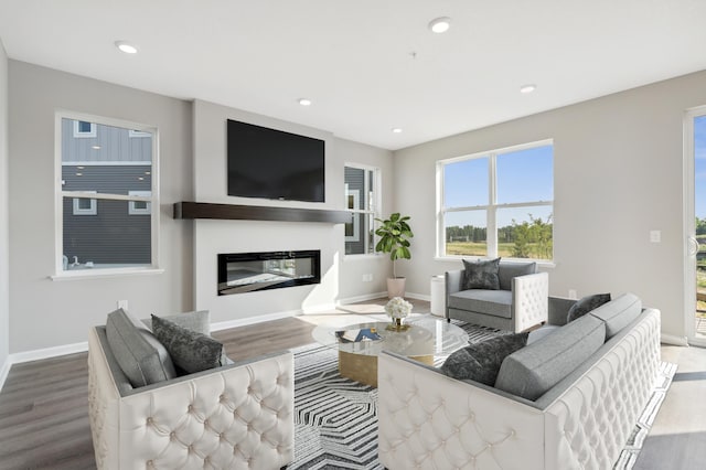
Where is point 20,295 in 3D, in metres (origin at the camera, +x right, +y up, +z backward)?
(-3.09, -0.56, -3.34)

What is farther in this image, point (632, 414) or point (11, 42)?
point (11, 42)

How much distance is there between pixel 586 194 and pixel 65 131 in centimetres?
581

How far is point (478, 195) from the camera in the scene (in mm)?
5629

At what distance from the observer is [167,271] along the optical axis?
4.18m

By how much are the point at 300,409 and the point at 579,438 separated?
166 cm

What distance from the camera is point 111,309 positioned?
3.80 m

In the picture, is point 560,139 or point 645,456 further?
point 560,139

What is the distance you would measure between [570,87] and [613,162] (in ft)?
3.33

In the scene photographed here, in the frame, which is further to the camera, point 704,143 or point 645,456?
point 704,143

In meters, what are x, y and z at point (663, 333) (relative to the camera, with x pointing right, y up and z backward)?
(3.28, -1.04, -3.79)

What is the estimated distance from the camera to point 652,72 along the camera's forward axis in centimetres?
355

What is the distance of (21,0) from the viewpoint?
8.02ft

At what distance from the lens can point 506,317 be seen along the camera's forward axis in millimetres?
3938

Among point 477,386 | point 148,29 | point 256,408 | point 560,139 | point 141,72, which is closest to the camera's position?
point 477,386

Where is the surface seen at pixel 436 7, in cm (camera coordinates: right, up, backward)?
(58, 159, -252)

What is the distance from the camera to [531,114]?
478 centimetres

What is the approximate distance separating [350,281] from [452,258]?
1.75 m

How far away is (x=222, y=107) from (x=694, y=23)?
4560 millimetres

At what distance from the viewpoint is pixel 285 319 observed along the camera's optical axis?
4.90m

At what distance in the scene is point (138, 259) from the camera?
4066 mm

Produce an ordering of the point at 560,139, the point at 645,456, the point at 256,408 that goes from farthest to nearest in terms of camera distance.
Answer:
the point at 560,139 > the point at 645,456 > the point at 256,408

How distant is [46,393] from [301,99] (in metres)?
3.62
